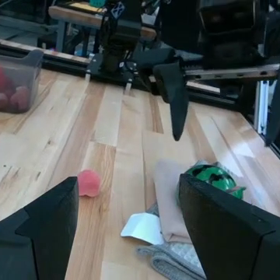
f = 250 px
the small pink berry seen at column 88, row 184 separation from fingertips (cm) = 19.0
